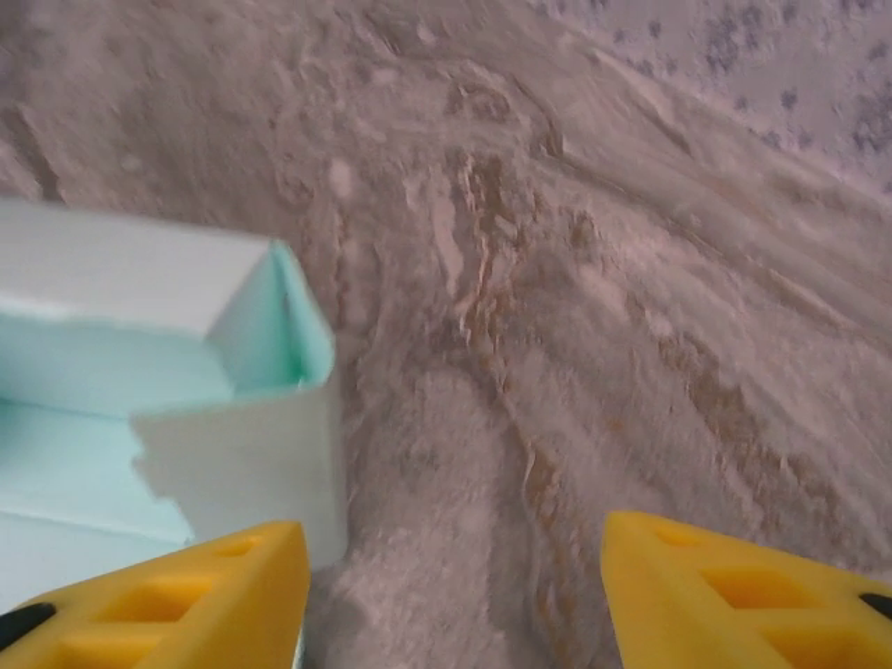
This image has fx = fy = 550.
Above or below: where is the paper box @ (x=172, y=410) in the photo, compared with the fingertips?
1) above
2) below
1
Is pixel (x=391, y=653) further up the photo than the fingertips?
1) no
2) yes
1
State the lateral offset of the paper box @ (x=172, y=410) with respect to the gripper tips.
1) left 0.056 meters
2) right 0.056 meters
1
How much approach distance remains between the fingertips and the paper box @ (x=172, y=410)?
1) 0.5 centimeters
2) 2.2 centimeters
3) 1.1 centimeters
2
